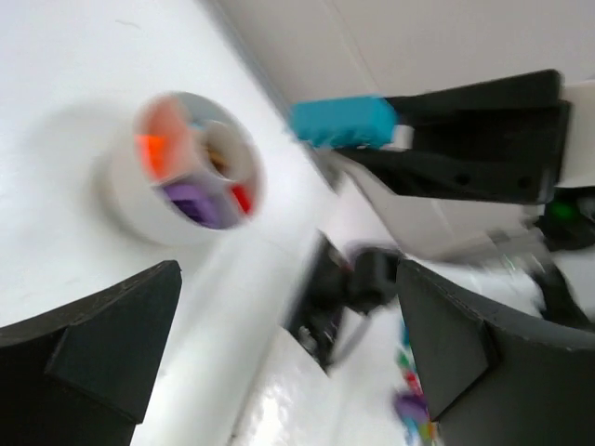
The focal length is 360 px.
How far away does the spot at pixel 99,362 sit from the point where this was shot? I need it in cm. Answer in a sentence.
Its depth is about 9 cm.
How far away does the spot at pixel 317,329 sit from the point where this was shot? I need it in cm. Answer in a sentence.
Its depth is about 57 cm.
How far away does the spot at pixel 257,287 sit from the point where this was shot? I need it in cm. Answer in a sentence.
Its depth is about 50 cm.
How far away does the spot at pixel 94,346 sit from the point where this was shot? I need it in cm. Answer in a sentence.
Its depth is about 9 cm.
